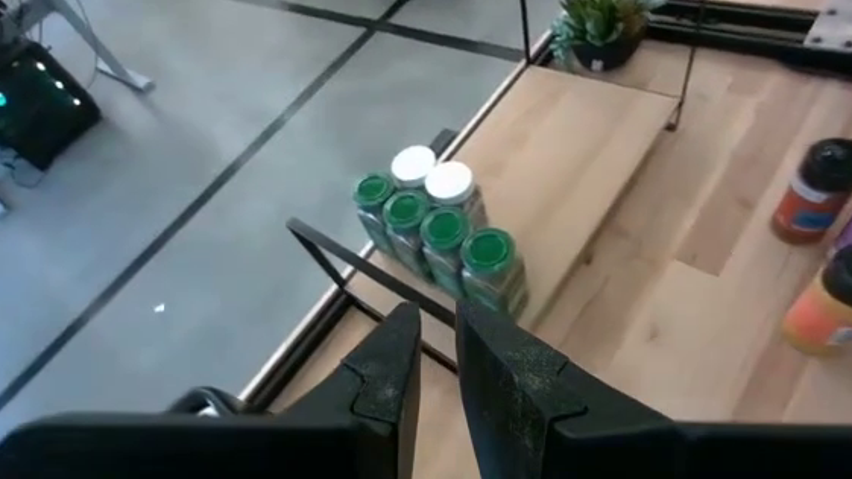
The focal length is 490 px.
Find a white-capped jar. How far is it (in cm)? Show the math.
Position in the image: (451, 187)
Edge pixels: (430, 171), (485, 207)
Apparent span = sqrt((485 - 430)^2 + (207 - 171)^2) = 66 px
True span ≈ 6.4 cm
Depth = focal length * true span / apparent span = 490 * 6.4 / 66 = 47.5 cm
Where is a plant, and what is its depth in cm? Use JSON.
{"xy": [603, 15], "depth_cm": 61.7}
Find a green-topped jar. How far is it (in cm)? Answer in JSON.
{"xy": [495, 280], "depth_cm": 40.0}
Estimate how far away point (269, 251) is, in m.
1.74
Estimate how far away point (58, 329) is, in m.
1.86
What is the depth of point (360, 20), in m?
2.42
